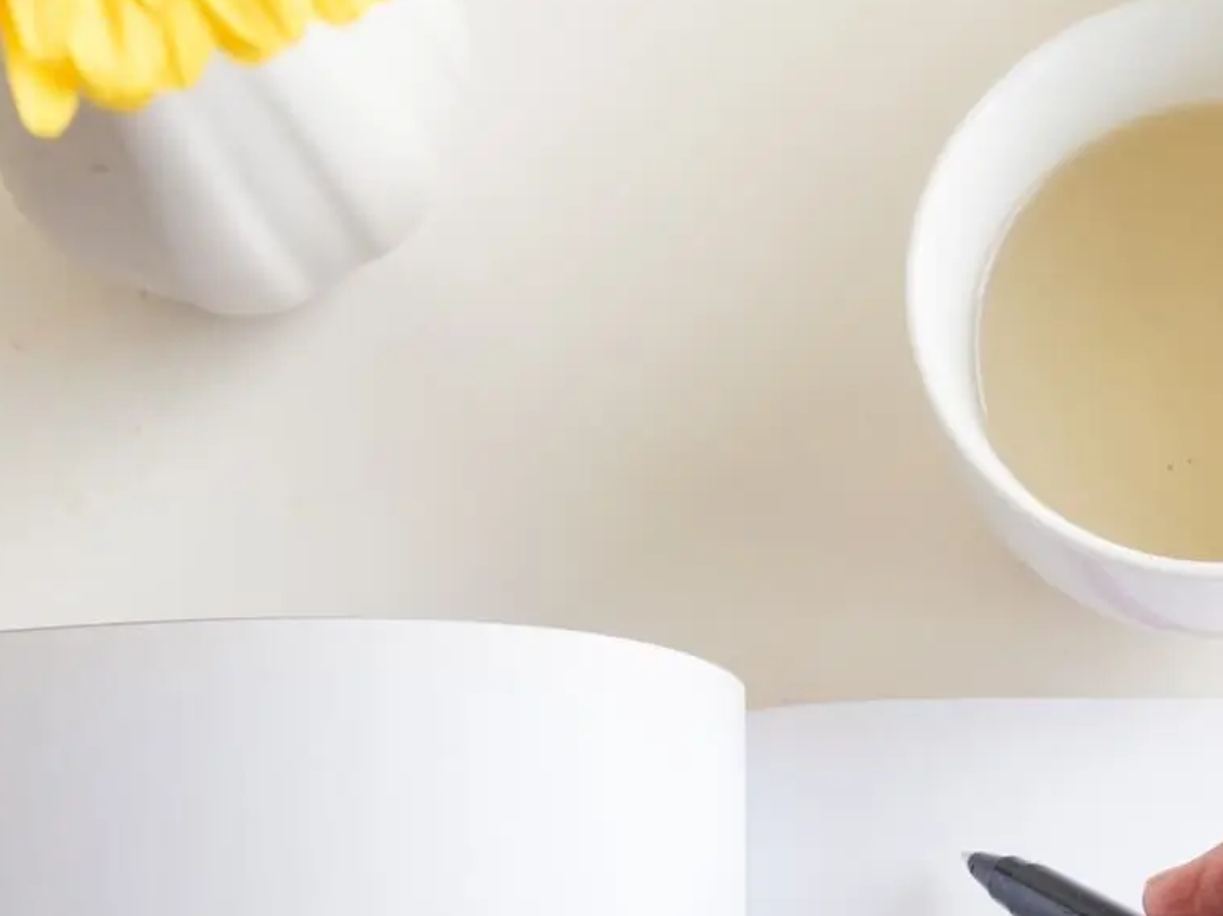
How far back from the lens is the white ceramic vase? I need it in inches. 21.8 inches
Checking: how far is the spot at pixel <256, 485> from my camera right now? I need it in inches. 24.6 inches
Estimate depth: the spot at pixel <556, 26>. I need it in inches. 25.1 inches
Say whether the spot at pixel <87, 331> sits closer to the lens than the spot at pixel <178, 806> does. no
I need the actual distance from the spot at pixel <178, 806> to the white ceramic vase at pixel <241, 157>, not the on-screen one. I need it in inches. 5.4 inches
